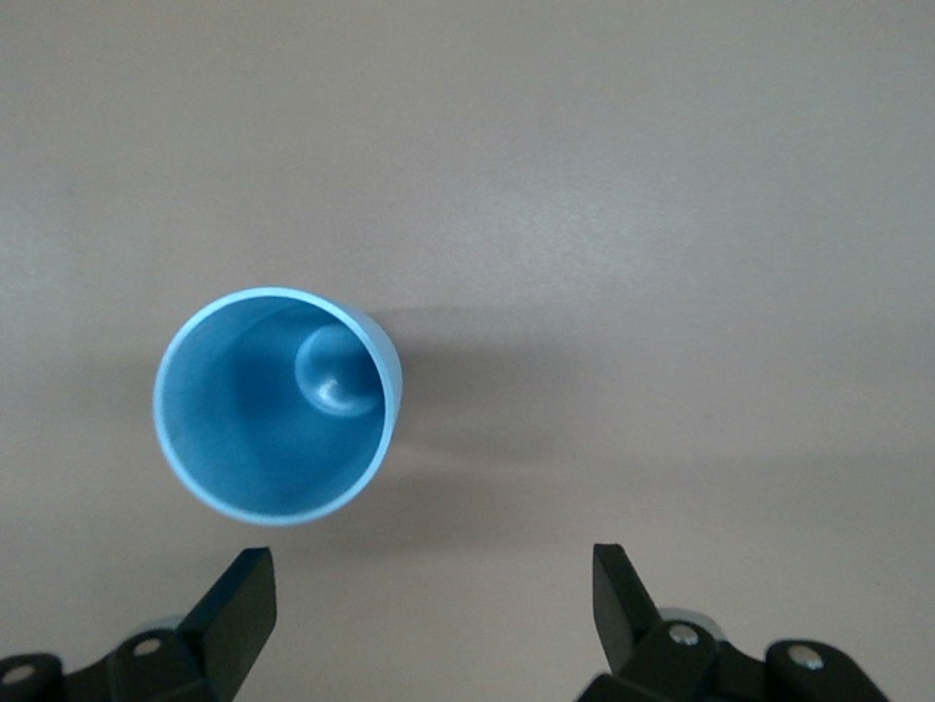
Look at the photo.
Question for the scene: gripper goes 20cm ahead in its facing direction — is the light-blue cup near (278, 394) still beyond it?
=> No.
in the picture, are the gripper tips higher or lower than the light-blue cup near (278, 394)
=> Lower.
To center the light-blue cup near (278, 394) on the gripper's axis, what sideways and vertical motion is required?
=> Left: 7.9cm; up: 2.8cm.
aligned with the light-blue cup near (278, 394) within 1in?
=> No.
